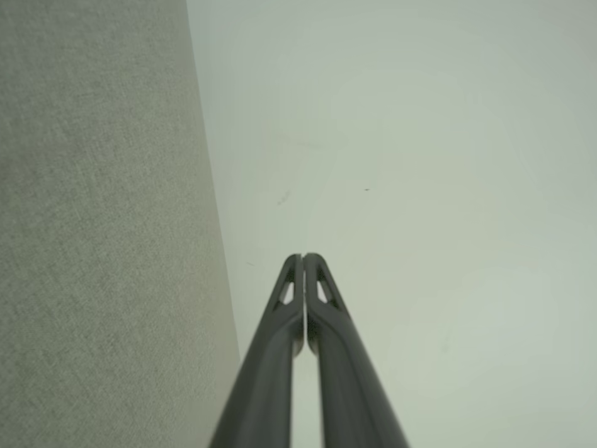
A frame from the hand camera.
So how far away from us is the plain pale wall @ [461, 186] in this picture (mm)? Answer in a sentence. The plain pale wall @ [461, 186] has a depth from the camera of 512 mm.
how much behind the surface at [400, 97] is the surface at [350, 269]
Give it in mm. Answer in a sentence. The additional distance from the camera to the surface at [350, 269], beyond the surface at [400, 97], is 132 mm.
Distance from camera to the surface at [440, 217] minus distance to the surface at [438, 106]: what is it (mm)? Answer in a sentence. With the surface at [438, 106] set to zero depth, the surface at [440, 217] sits at 71 mm.
